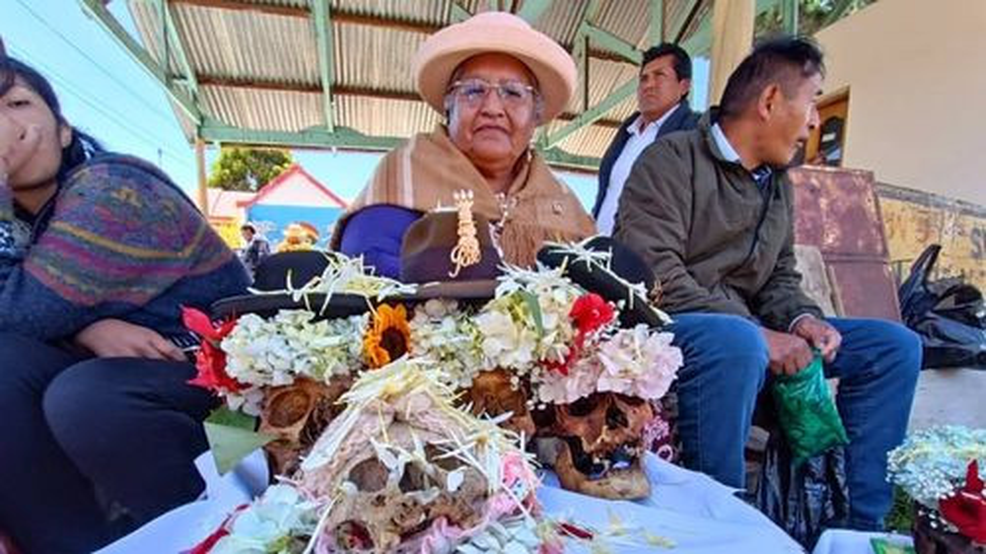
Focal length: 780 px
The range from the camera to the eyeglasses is 127 centimetres.
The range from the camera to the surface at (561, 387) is 92 centimetres.
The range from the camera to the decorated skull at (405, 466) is 67 centimetres.
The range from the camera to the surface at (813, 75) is 140 centimetres.
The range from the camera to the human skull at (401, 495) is 65 centimetres.
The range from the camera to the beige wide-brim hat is 126 centimetres.
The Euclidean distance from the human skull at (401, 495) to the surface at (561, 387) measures 32 centimetres.
